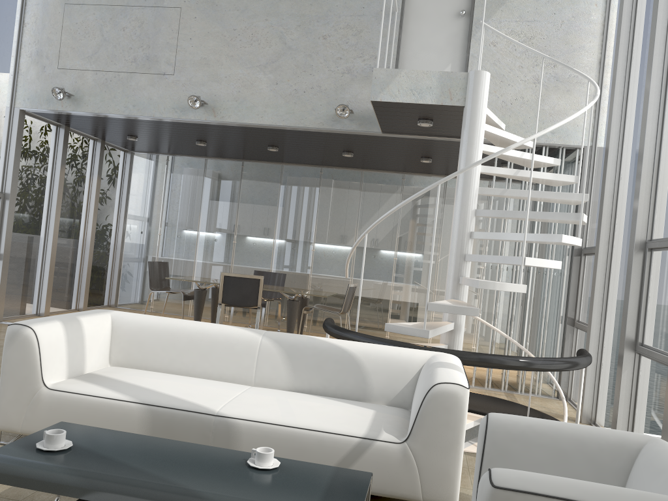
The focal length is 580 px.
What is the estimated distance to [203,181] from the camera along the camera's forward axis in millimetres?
9744

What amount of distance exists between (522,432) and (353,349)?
161cm

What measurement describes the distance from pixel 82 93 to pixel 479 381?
19.2 feet

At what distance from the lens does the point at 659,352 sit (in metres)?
3.93

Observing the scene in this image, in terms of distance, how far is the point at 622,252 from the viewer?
4.91 m

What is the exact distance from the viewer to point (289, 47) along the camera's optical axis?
21.9ft

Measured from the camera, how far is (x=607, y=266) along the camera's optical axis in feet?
17.0

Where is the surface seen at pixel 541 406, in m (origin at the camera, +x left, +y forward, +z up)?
(-2.05, 5.70, -1.54)

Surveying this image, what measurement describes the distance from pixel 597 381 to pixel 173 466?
4195 millimetres

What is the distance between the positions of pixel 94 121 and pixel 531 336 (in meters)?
6.10

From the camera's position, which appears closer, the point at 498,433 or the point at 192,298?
the point at 498,433

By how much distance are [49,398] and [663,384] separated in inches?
150

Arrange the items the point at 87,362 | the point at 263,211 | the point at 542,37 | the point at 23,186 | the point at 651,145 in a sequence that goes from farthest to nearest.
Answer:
the point at 263,211, the point at 23,186, the point at 542,37, the point at 651,145, the point at 87,362

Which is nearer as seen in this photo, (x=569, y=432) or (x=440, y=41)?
(x=569, y=432)

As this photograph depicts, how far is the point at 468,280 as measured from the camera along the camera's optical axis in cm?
458

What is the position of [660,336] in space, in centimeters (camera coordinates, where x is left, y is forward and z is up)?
(-223, 395, -59)

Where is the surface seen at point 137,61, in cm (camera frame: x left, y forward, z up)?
(237, 698, 228)

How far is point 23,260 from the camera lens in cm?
774

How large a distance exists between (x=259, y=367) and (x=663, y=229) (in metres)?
2.97

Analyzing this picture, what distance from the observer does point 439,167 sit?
8326 millimetres

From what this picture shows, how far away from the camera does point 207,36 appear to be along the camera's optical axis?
685 cm

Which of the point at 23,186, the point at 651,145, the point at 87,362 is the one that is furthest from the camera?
the point at 23,186

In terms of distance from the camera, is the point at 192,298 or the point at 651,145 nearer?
the point at 651,145
